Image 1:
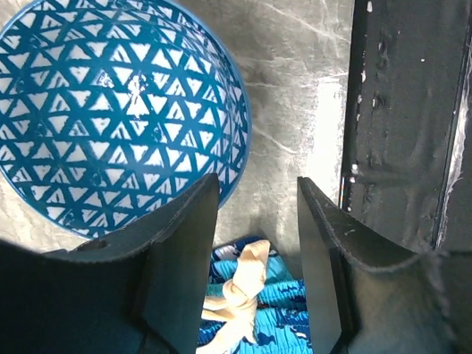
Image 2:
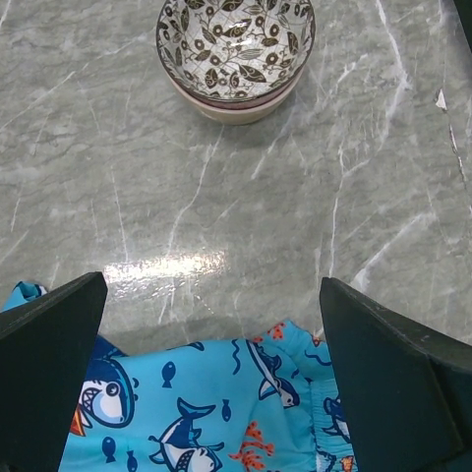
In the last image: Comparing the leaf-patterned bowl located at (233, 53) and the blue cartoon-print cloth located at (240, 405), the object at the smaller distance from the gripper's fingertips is the blue cartoon-print cloth.
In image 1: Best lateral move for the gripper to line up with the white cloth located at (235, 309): left.
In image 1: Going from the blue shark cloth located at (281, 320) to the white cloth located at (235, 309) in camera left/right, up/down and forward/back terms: 28 mm to the left, 10 mm up and 5 mm back.
